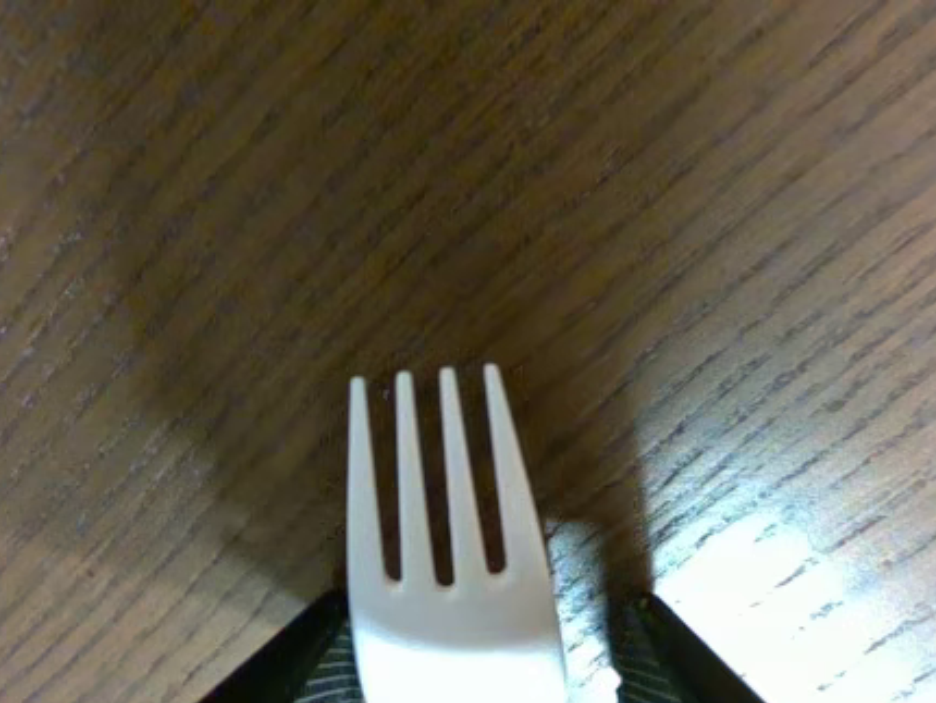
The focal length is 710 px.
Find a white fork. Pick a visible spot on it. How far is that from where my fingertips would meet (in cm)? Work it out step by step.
Where the fingertips would meet: at (486, 648), depth ≈ 9.5 cm
White fork: at (458, 645), depth ≈ 8.3 cm
Ahead = object depth - fingertip depth = 8.3 - 9.5 = -1.2 cm
Right of the fingertips ≈ -0.3 cm
Down from the fingertips ≈ -0.5 cm
Total distance = sqrt(ahead^2 + right^2 + down^2) = sqrt((-1.2)^2 + (-0.3)^2 + (-0.5)^2) = 1.3 cm
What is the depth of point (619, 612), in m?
0.094
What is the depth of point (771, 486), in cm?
8.6
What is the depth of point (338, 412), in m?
0.084
